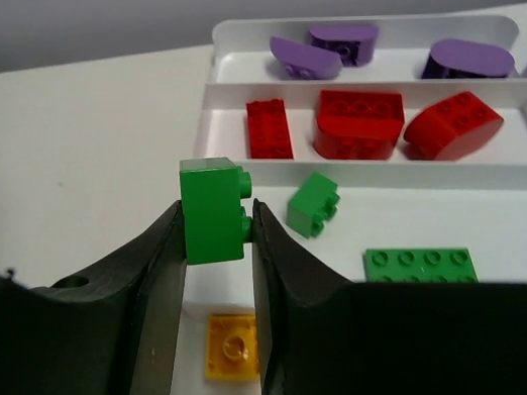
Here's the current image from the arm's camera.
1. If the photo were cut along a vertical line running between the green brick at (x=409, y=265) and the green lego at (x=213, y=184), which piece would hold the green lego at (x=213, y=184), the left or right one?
Left
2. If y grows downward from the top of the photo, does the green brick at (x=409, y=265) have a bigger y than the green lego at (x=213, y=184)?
Yes
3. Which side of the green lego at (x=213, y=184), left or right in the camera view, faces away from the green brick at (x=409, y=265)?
Left
